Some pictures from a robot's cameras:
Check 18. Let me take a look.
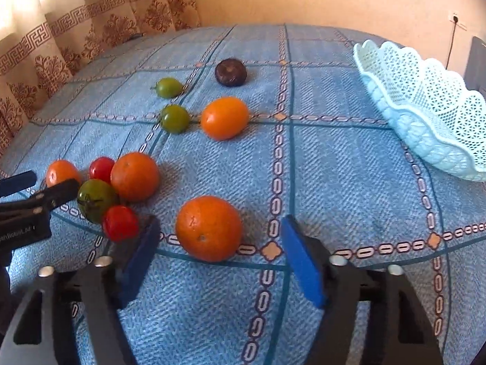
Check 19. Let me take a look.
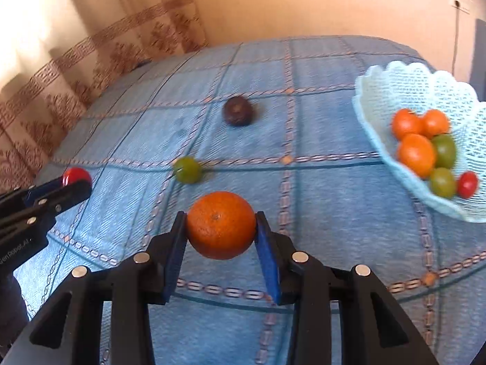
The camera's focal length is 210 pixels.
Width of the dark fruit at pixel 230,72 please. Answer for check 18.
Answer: 39 millimetres
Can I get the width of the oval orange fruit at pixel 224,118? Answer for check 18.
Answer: 44 millimetres
